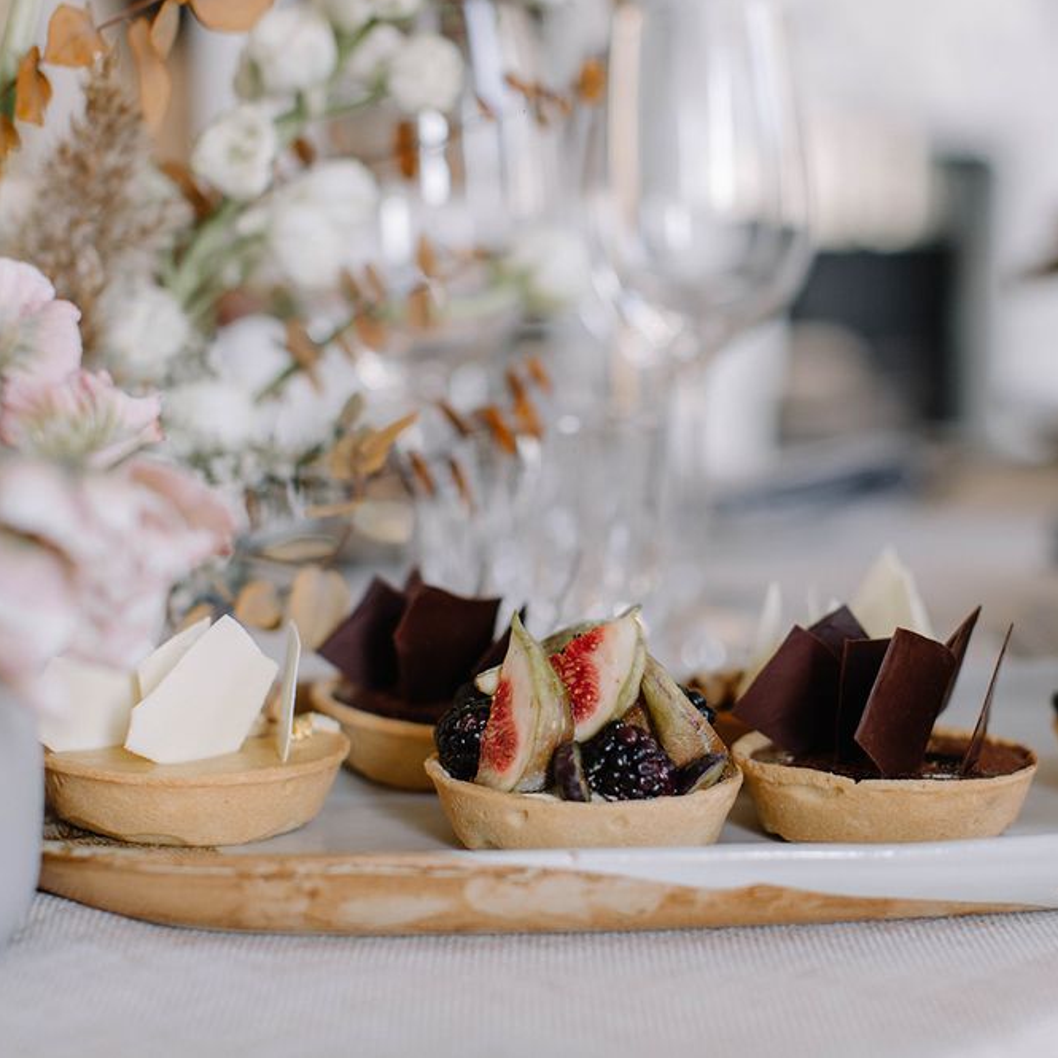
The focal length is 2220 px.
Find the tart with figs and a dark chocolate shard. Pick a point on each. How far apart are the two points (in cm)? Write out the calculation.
Tart with figs: pixel (579, 746), depth ~ 55.5 cm
Dark chocolate shard: pixel (984, 716), depth ~ 56.4 cm
Offset across the image ~ 10.3 cm
Depth offset = 56.4 - 55.5 = 0.9 cm
Total distance = sqrt(offset across the image**2 + depth offset**2) = sqrt(10.3**2 + 0.9**2) = 10.3 cm
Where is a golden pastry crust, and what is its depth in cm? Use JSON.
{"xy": [579, 820], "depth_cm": 53.8}
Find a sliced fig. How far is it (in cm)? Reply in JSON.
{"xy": [524, 718], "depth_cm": 54.3}
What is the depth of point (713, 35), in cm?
83.1
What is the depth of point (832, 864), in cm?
53.6
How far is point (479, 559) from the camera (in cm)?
79.1
